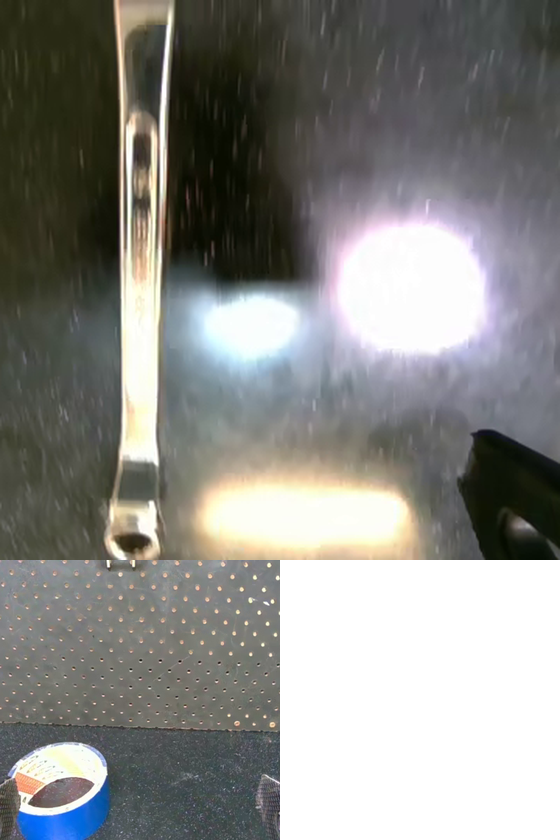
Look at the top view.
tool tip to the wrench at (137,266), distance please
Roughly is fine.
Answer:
About 7 centimeters
